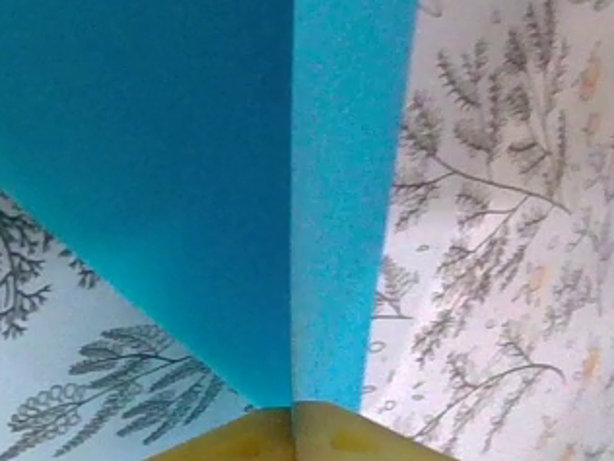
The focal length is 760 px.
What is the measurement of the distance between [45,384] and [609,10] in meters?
0.200

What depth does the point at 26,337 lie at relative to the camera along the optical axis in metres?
0.116

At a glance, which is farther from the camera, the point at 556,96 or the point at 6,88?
the point at 556,96

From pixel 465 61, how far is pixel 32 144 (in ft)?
0.393

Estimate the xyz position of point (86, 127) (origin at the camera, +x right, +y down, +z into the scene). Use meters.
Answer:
(-0.026, -0.012, 0.087)

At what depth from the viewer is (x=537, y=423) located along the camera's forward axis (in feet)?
0.991

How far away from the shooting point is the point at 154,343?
136 mm

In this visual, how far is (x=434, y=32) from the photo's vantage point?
168 mm

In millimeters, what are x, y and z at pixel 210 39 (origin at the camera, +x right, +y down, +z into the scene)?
(-10, -20, 77)

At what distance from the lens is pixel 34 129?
0.298 feet

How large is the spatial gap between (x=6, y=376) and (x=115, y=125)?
5.1 cm

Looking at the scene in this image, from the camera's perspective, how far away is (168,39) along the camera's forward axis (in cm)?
7.9

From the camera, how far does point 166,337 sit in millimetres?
138

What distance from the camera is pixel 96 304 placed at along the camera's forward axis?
0.124m

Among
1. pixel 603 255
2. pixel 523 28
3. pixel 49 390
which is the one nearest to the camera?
pixel 49 390

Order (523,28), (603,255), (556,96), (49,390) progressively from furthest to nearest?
(603,255) → (556,96) → (523,28) → (49,390)

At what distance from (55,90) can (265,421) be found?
4.5 centimetres

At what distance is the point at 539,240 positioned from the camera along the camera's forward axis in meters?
0.249

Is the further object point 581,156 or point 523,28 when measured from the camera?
point 581,156

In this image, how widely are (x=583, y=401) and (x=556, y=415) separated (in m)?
0.029

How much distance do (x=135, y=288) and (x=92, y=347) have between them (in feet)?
0.124

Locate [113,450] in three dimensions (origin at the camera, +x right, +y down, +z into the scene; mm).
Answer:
(-35, 39, 138)
